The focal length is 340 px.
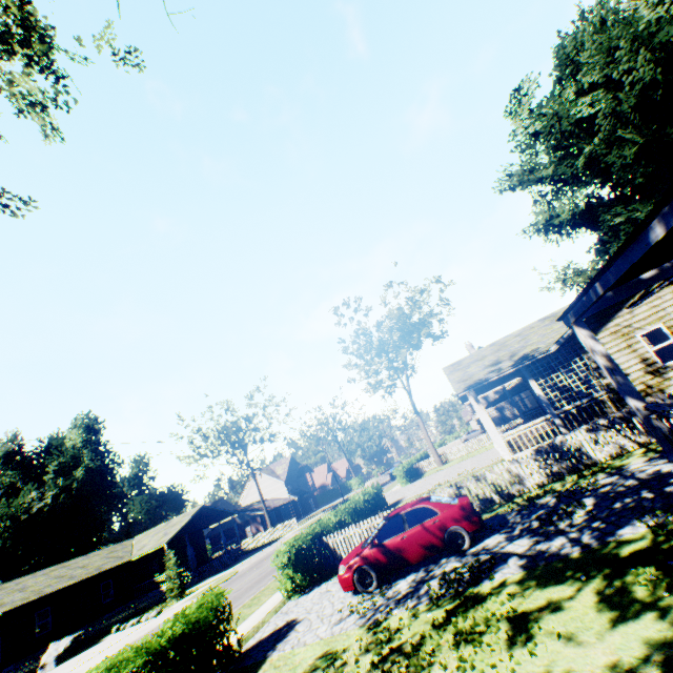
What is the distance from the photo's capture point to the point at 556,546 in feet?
25.3

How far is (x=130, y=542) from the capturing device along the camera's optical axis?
3791cm

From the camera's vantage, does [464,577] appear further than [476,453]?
No

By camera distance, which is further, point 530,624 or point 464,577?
point 464,577

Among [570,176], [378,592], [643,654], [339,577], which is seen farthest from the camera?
[570,176]

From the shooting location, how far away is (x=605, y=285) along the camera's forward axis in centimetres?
571

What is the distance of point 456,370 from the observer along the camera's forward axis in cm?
1944

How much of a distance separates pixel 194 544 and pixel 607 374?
46.7 meters

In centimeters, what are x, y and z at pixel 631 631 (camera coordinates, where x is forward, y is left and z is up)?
(449, -394, -394)

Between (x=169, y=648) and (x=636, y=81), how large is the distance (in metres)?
50.4

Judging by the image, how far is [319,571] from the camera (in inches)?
568

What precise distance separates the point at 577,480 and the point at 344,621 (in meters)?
9.03

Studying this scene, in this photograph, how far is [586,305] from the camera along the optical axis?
21.9ft

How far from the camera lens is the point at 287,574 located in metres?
13.9

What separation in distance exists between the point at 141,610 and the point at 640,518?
1609 inches

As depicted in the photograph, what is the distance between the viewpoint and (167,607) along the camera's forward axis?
1019 inches

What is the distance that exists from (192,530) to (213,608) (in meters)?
31.1

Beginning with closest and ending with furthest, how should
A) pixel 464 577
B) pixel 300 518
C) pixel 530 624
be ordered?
1. pixel 530 624
2. pixel 464 577
3. pixel 300 518

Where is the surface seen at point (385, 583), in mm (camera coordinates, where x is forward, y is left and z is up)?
(10258, -1491, -7517)

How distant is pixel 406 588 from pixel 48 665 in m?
28.5

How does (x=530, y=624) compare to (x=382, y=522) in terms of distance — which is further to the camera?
(x=382, y=522)

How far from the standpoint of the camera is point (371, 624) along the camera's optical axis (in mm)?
8039

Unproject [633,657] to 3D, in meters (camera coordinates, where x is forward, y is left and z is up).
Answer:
(4.10, -3.62, -3.91)
